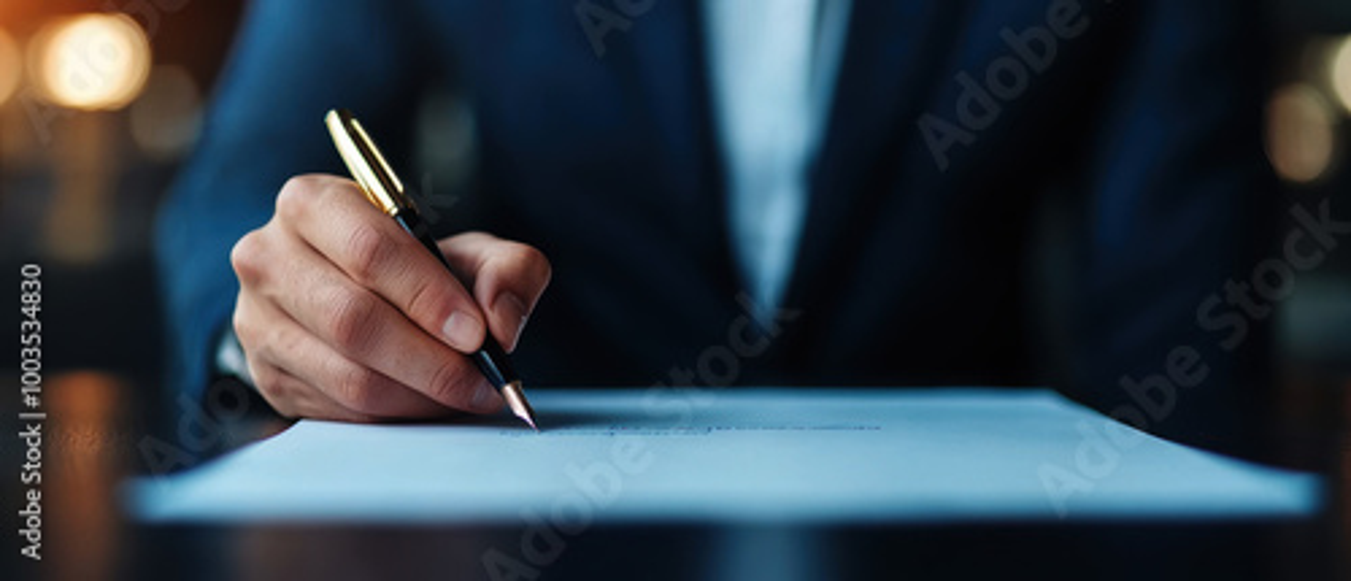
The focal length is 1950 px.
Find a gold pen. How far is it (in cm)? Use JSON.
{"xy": [417, 228], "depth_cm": 60.3}
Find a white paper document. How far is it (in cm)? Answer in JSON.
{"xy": [728, 463], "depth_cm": 51.7}
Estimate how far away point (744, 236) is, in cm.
90.3
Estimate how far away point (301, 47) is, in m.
0.892
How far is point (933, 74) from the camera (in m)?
0.894
